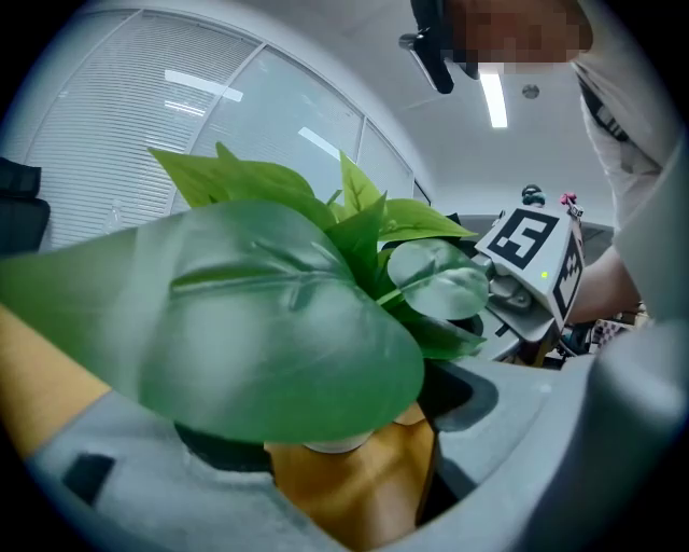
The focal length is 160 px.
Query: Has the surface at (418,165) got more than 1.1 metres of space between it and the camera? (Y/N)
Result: Y
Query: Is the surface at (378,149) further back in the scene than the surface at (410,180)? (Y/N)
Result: N
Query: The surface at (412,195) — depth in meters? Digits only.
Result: 2.15
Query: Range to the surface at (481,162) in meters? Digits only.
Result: 2.16
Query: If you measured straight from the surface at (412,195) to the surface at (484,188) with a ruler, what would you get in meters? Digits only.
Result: 1.56
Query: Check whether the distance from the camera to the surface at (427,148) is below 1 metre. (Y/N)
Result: N
